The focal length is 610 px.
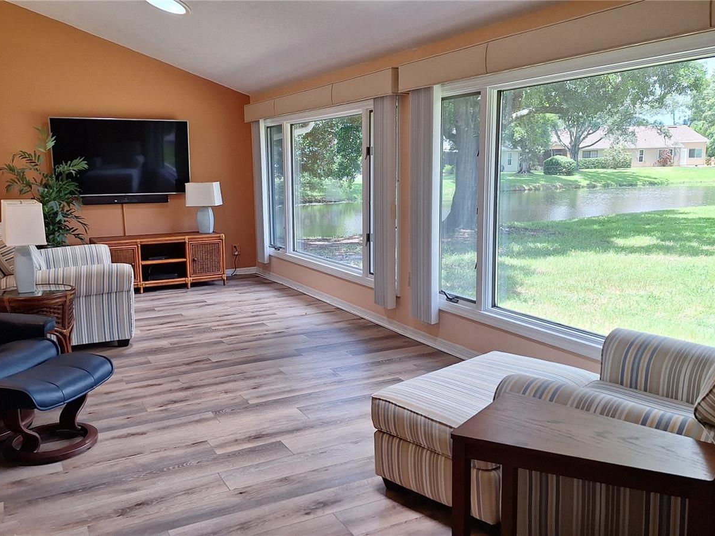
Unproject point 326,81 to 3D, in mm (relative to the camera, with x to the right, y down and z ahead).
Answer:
(-295, -1763, 5810)

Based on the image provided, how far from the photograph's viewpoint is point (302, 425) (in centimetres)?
326

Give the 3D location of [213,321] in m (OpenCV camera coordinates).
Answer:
(-1.31, 0.48, 5.49)

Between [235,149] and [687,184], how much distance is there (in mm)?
5606

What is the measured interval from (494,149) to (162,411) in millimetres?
2676

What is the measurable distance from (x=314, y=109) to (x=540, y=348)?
10.9 feet

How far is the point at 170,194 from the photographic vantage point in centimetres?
729

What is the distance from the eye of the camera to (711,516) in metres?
1.50

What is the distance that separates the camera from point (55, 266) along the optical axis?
509cm

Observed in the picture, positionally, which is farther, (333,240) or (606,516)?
(333,240)

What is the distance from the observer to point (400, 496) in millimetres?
2588

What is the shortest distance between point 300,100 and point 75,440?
413 cm

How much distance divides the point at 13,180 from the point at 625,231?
597 centimetres

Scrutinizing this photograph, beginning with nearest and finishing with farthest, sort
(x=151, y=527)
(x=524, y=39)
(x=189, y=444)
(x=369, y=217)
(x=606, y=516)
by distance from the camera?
1. (x=606, y=516)
2. (x=151, y=527)
3. (x=189, y=444)
4. (x=524, y=39)
5. (x=369, y=217)

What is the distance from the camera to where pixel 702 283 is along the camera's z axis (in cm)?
309

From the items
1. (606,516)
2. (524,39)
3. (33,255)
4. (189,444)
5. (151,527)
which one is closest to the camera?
(606,516)

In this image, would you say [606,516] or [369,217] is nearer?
[606,516]

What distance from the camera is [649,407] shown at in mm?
1938

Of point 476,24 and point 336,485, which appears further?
point 476,24

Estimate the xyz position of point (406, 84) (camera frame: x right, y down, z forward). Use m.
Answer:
(0.35, -1.35, 4.55)

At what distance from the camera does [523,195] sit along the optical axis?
4.03 m

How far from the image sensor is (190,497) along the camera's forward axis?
254 cm

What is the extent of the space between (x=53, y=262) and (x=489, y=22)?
154 inches
